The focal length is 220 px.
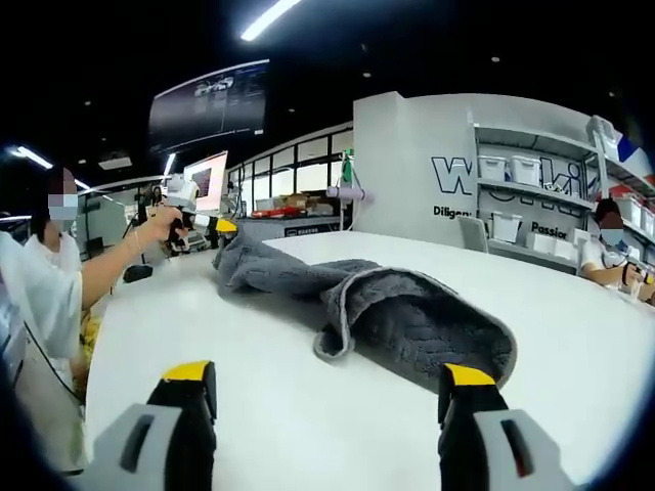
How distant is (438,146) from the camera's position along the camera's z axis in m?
2.089

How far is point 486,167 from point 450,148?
0.770 metres

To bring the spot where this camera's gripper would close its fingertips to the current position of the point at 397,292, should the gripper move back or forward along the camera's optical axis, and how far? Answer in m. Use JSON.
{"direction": "forward", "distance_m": 0.070}

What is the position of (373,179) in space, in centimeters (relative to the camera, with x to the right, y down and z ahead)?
(58.7, -112.2, 264.7)

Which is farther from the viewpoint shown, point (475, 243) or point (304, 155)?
point (304, 155)

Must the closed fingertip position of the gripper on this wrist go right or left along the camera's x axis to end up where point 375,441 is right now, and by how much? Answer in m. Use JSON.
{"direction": "right", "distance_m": 0.022}

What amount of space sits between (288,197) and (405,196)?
1472 millimetres

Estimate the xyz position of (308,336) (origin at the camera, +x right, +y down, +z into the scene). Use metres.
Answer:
(-0.025, 0.088, 0.254)

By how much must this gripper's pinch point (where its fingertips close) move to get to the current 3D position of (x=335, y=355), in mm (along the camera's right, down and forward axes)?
(-4, 40, 83)

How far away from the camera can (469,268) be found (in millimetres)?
543

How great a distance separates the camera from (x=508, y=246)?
1.381m

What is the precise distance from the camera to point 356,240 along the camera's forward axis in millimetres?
942

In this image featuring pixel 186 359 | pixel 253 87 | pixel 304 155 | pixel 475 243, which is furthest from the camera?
pixel 304 155

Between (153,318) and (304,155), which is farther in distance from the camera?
(304,155)

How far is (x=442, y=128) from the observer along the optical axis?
1975mm

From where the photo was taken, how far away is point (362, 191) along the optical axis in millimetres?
2453

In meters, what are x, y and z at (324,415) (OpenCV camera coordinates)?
(-0.003, 0.121, 0.141)

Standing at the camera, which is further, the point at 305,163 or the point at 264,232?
the point at 305,163

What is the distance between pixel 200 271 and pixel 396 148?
2.649 meters

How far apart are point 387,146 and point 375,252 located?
231.2cm

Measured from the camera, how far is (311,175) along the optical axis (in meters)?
4.142

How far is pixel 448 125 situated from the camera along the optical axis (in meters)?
1.910

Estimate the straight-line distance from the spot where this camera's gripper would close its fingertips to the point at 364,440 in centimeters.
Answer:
7.5

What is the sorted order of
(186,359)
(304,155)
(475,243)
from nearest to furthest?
(186,359) → (475,243) → (304,155)

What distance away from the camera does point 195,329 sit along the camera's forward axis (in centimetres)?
24.3

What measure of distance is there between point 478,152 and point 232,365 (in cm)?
274.3

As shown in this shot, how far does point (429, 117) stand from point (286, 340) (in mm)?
2959
